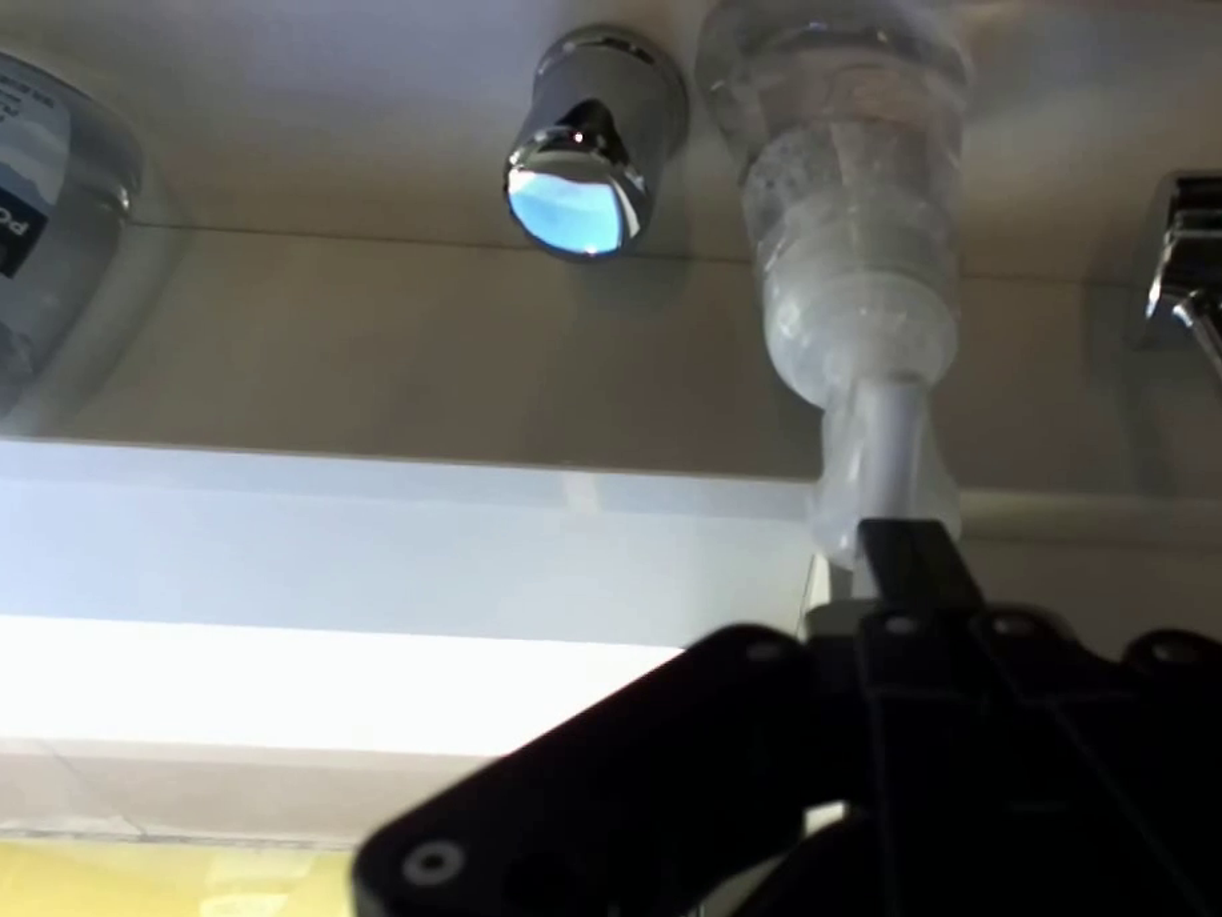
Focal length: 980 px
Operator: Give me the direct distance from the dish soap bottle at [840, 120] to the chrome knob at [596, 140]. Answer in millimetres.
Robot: around 64 mm
